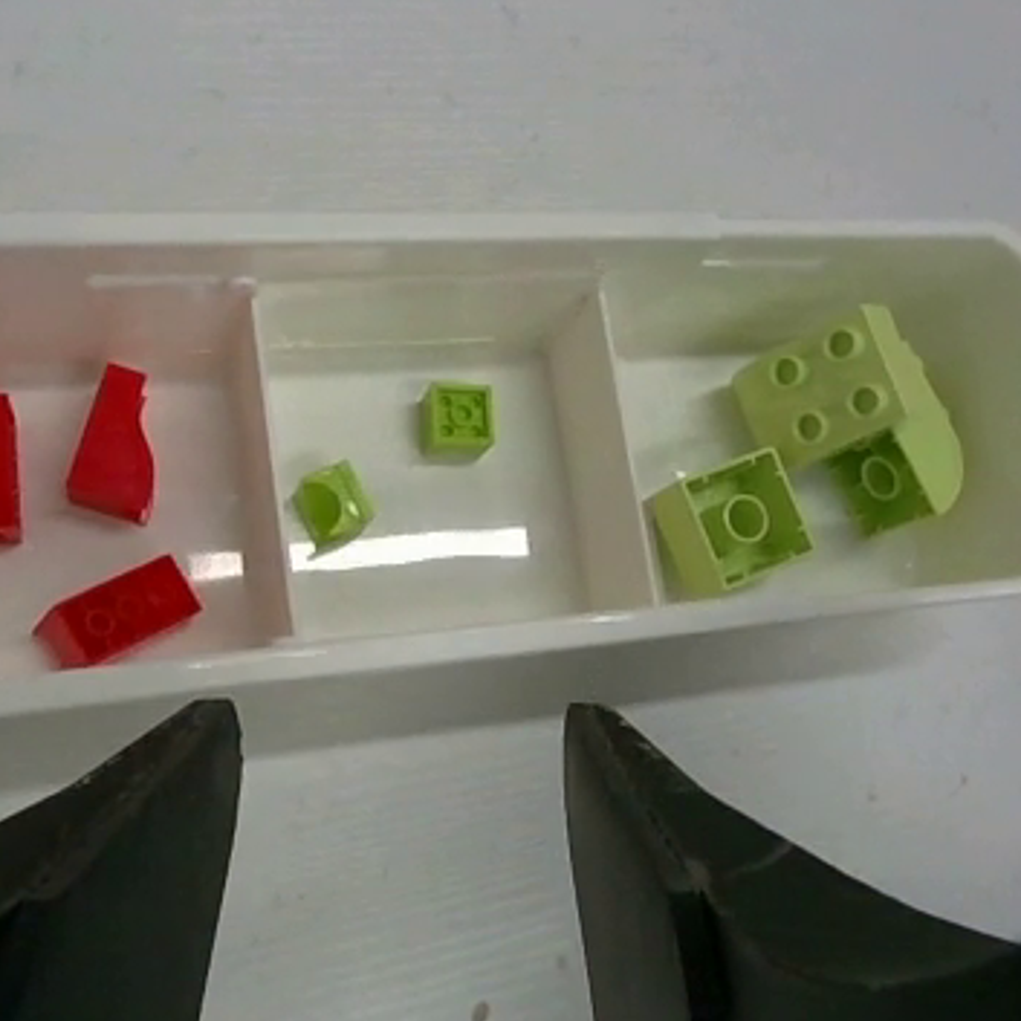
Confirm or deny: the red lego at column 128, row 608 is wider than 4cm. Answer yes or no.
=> No
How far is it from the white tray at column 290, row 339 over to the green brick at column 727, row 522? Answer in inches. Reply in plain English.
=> The 3D distance between the white tray at column 290, row 339 and the green brick at column 727, row 522 comes to 4.8in.
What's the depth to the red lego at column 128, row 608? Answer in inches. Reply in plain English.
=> Measured from the camera, the red lego at column 128, row 608 is 10.2in away.
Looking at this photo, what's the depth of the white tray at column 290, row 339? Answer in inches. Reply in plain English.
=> Measured from the camera, the white tray at column 290, row 339 is 11.0in away.
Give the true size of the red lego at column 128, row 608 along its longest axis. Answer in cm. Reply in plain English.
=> The physical length of the red lego at column 128, row 608 comes to roughly 3.4cm.
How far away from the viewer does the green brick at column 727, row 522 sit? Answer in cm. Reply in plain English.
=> The green brick at column 727, row 522 has a depth from the camera of 29.9cm.
